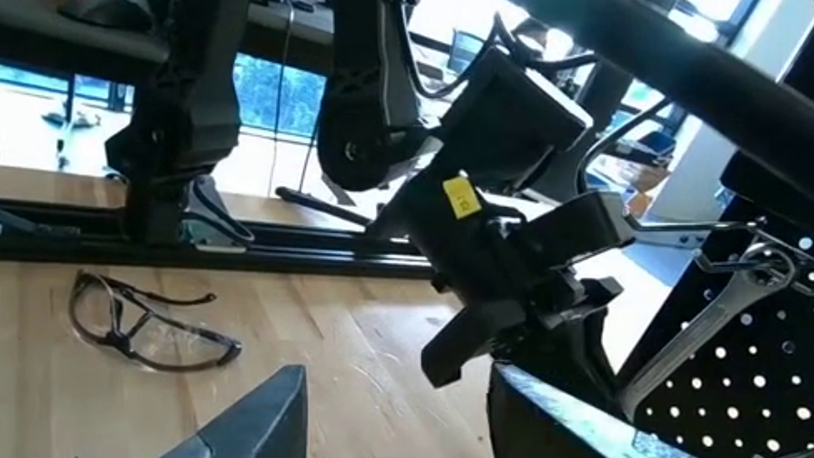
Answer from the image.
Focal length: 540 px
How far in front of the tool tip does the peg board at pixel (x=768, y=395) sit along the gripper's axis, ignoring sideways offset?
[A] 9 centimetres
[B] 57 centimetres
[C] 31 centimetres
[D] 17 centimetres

[D] 17 centimetres

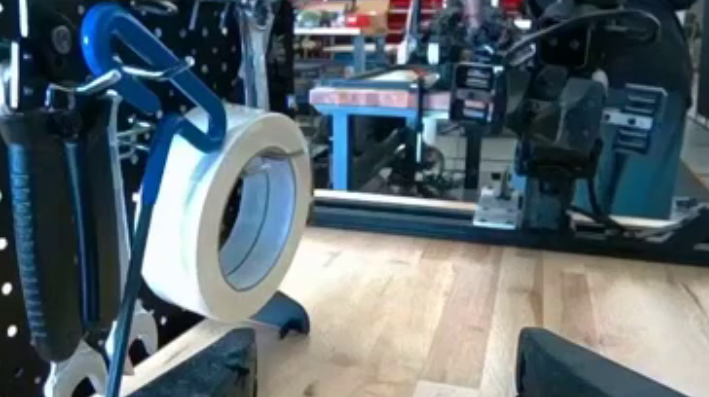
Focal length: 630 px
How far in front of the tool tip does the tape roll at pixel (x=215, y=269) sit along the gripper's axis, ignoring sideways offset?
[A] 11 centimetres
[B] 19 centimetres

[B] 19 centimetres

